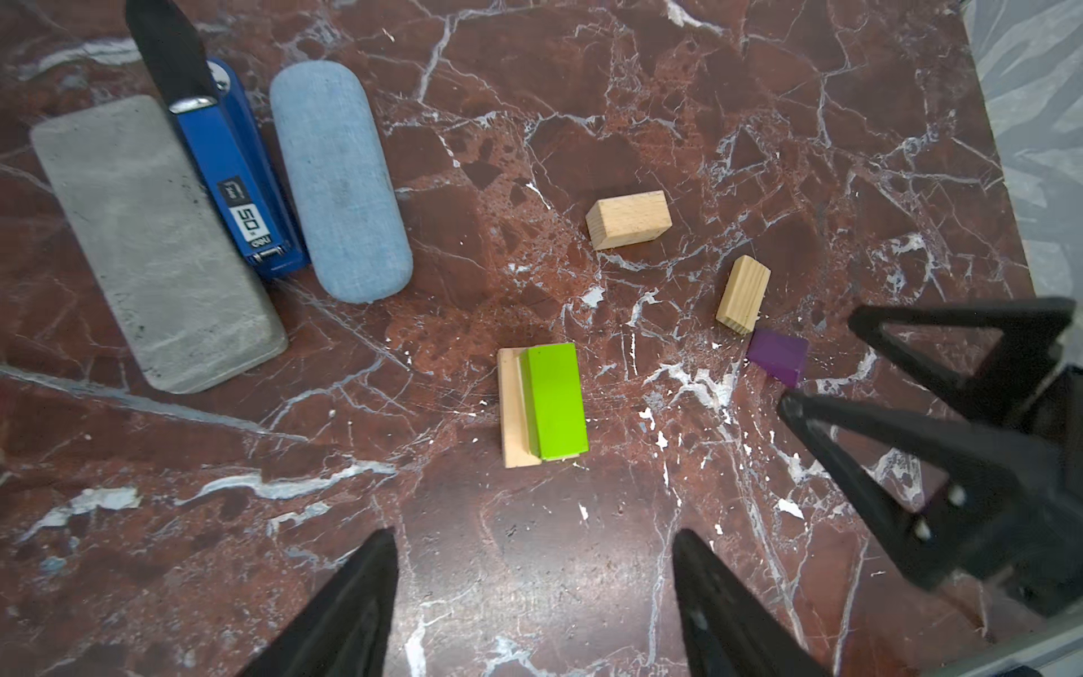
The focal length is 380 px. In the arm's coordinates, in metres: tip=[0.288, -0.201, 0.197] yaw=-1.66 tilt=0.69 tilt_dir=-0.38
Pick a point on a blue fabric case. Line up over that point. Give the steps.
Blue fabric case: pixel (329, 137)
Going straight down, the gripper lands at: (473, 465)
Error right in the image ≈ -0.102 m
Error up in the image ≈ 0.199 m
Image right, in the arm's axes = (cos(yaw), sin(yaw)) = (cos(-1.66), sin(-1.66)) = (-0.089, -0.996)
Image up, in the arm's axes = (-sin(yaw), cos(yaw)) = (0.996, -0.089)
Move = error right · image right + error up · image up = -0.102 · (-0.089, -0.996) + 0.199 · (0.996, -0.089) = (0.207, 0.084) m
Target = tip + move = (0.288, -0.201) + (0.207, 0.084) = (0.495, -0.117) m
Distance to move = √(0.207² + 0.084²) = 0.223 m
Already lined up (within 0.02 m)? 0.223 ≥ 0.02, so no
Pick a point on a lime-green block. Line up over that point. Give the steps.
Lime-green block: pixel (547, 363)
Going straight down, the gripper lands at: (473, 465)
Error right in the image ≈ 0.035 m
Error up in the image ≈ 0.060 m
Image right, in the arm's axes = (cos(yaw), sin(yaw)) = (cos(-1.66), sin(-1.66)) = (-0.089, -0.996)
Image up, in the arm's axes = (-sin(yaw), cos(yaw)) = (0.996, -0.089)
Move = error right · image right + error up · image up = 0.035 · (-0.089, -0.996) + 0.060 · (0.996, -0.089) = (0.057, -0.040) m
Target = tip + move = (0.288, -0.201) + (0.057, -0.040) = (0.345, -0.241) m
Distance to move = √(0.057² + (-0.040)²) = 0.070 m
Already lined up (within 0.02 m)? 0.070 ≥ 0.02, so no
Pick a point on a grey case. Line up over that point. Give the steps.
Grey case: pixel (189, 304)
Going straight down, the gripper lands at: (473, 465)
Error right in the image ≈ -0.168 m
Error up in the image ≈ 0.091 m
Image right, in the arm's axes = (cos(yaw), sin(yaw)) = (cos(-1.66), sin(-1.66)) = (-0.089, -0.996)
Image up, in the arm's axes = (-sin(yaw), cos(yaw)) = (0.996, -0.089)
Move = error right · image right + error up · image up = -0.168 · (-0.089, -0.996) + 0.091 · (0.996, -0.089) = (0.106, 0.159) m
Target = tip + move = (0.288, -0.201) + (0.106, 0.159) = (0.394, -0.042) m
Distance to move = √(0.106² + 0.159²) = 0.191 m
Already lined up (within 0.02 m)? 0.191 ≥ 0.02, so no
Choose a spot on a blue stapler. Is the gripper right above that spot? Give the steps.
Blue stapler: pixel (201, 88)
Going straight down, the gripper lands at: (473, 465)
Error right in the image ≈ -0.167 m
Error up in the image ≈ 0.207 m
Image right, in the arm's axes = (cos(yaw), sin(yaw)) = (cos(-1.66), sin(-1.66)) = (-0.089, -0.996)
Image up, in the arm's axes = (-sin(yaw), cos(yaw)) = (0.996, -0.089)
Move = error right · image right + error up · image up = -0.167 · (-0.089, -0.996) + 0.207 · (0.996, -0.089) = (0.221, 0.148) m
Target = tip + move = (0.288, -0.201) + (0.221, 0.148) = (0.509, -0.053) m
Distance to move = √(0.221² + 0.148²) = 0.266 m
Lined up (within 0.02 m)? 0.266 ≥ 0.02, so no
